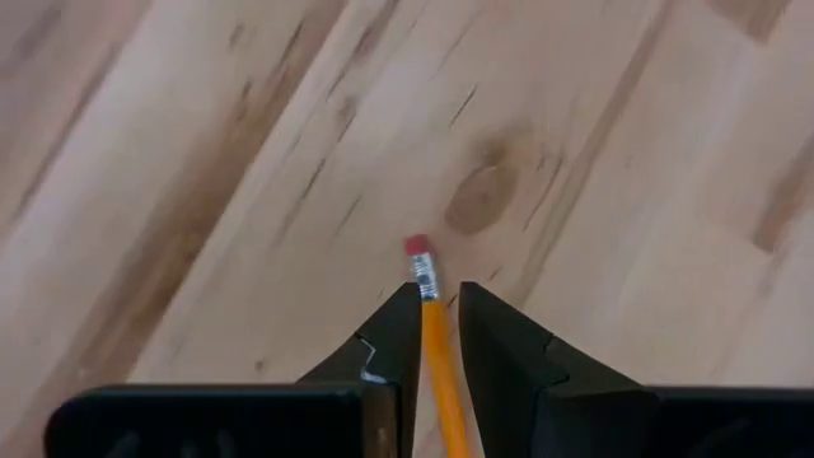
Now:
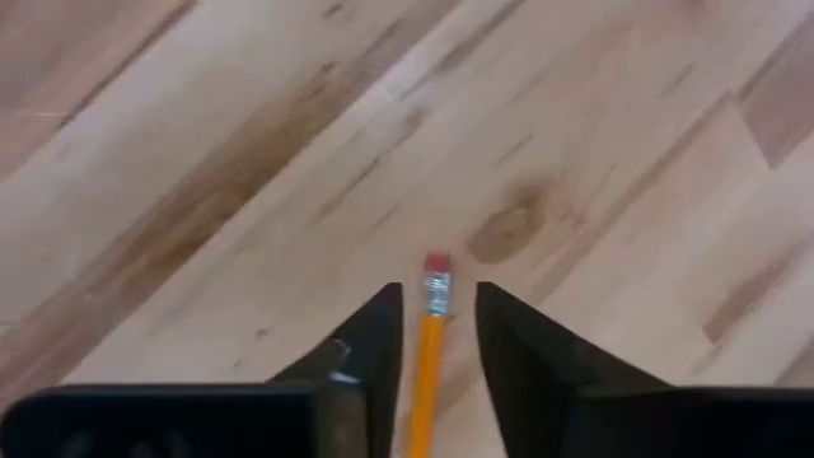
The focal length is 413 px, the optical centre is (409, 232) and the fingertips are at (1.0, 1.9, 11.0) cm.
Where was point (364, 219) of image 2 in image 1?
[328, 221]
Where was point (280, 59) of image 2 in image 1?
[200, 96]
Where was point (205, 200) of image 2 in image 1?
[168, 244]
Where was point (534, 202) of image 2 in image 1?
[502, 157]
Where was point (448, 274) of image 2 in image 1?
[428, 256]
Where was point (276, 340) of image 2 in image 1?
[276, 368]
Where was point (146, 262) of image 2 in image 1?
[129, 321]
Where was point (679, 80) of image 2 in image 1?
out of view
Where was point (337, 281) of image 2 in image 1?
[321, 291]
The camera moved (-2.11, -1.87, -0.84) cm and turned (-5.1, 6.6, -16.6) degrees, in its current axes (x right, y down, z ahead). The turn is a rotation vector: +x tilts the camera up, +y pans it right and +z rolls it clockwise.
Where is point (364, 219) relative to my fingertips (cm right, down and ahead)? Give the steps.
Match in image 1: (328, 221)
Lens distortion: small
Without the rotation = (328, 221) rotated by (5.1, -6.6, 16.6) degrees = (289, 153)
Parallax in x = 289 - 364 = -75 px
Pixels from centre = 289 - 409 = -120 px
Depth = (focal length · move right - pixels from centre · move ahead) / parallax = (413 · (-2.11) - (-120) · (-0.84)) / (-75) = (-871.43 - 100.8) / (-75) = -972.23 / (-75) = 13.0 cm
Right of the camera = (x - centre x) · depth / focal length = (364 - 409) · 13.0 / 413 = -1.4 cm
Down from the camera = (y - centre y) · depth / focal length = (219 - 232) · 13.0 / 413 = -0.4 cm
From the fingertips = (right, down, depth) - fingertips = (-1.4, -0.4, 13.0) - (1.0, 1.9, 11.0) = (-2.4, -2.3, 2.0) cm
Between the fingers? no
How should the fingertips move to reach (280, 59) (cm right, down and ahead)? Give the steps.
Match in image 1: (200, 96)
Lens distortion: small
Without the rotation = (200, 96) rotated by (5.1, -6.6, 16.6) degrees = (186, -24)
Parallax in x = 186 - 280 = -94 px
Pixels from centre = 186 - 409 = -223 px
Depth = (focal length · move right - pixels from centre · move ahead) / parallax = (413 · (-2.11) - (-223) · (-0.84)) / (-94) = (-871.43 - 187.32) / (-94) = -1058.75 / (-94) = 11.3 cm
Right of the camera = (x - centre x) · depth / focal length = (280 - 409) · 11.3 / 413 = -3.5 cm
Down from the camera = (y - centre y) · depth / focal length = (59 - 232) · 11.3 / 413 = -4.7 cm
From the fingertips = (right, down, depth) - fingertips = (-3.5, -4.7, 11.3) - (1.0, 1.9, 11.0) = (-4.5, -6.6, 0.3) cm
Between the fingers? no
